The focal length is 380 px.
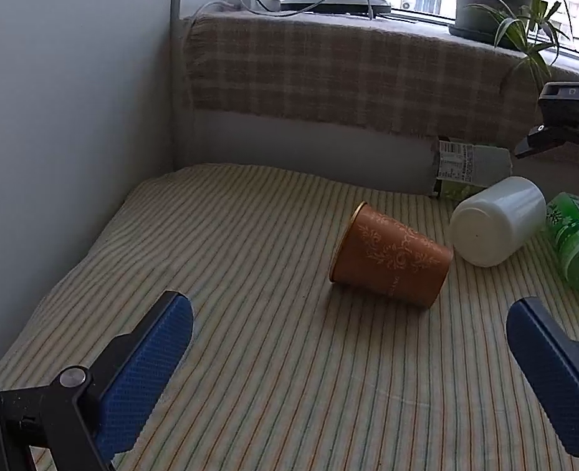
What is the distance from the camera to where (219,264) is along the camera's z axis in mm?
340

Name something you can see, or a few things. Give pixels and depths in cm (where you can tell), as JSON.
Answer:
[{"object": "orange paper cup", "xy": [390, 256], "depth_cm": 27.9}, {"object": "white wall", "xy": [2, 75]}]

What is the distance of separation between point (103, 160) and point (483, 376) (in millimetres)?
443

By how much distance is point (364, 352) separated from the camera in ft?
0.879

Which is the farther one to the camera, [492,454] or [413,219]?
[413,219]

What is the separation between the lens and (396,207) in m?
0.442

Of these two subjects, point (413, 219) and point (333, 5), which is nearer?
point (413, 219)

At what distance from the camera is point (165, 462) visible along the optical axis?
0.615 feet

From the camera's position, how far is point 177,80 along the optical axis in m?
0.518

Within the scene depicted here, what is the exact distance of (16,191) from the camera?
28.8 centimetres

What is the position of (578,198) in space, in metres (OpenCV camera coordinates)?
(0.336, -0.035, 0.358)

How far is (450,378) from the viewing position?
24.2 cm

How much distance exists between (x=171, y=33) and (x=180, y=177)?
0.694 feet

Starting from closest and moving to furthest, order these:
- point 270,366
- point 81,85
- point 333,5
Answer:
point 270,366 < point 81,85 < point 333,5

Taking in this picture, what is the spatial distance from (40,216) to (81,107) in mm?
122

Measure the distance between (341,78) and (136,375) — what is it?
0.456 metres

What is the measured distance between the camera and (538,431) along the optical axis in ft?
0.644

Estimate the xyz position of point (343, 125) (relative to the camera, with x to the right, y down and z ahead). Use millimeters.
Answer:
(71, -147, 495)
